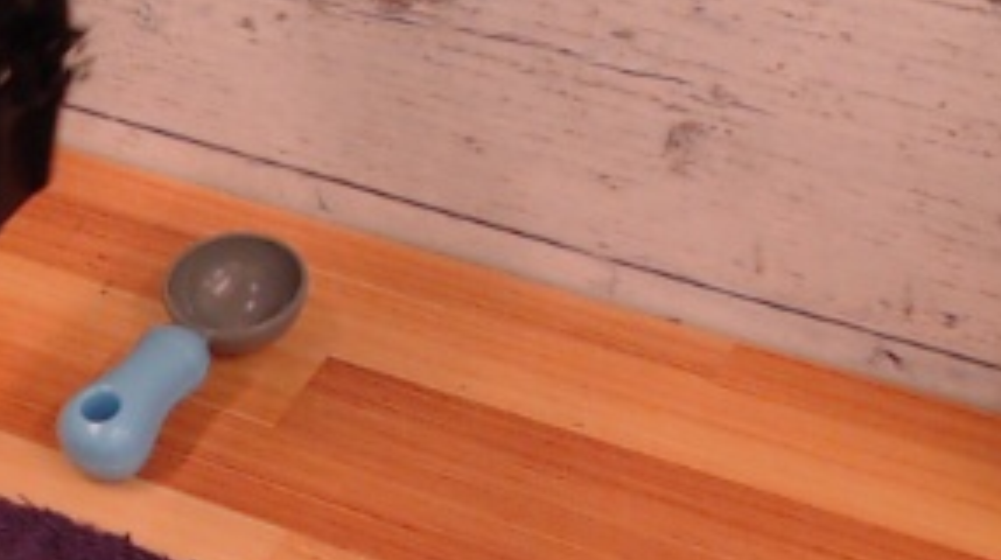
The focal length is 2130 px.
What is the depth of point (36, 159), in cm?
44.2
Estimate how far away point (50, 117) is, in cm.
43.3
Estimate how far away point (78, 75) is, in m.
0.411
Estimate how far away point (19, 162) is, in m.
0.438
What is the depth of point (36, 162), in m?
0.443
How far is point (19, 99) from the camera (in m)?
0.413
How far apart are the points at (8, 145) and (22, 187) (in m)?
0.012
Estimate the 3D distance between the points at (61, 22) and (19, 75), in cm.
1.4
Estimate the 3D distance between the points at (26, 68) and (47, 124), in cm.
2.8
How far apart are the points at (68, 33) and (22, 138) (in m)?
0.036
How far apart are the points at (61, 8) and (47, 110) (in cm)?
3.5
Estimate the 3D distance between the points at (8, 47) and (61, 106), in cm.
2.9
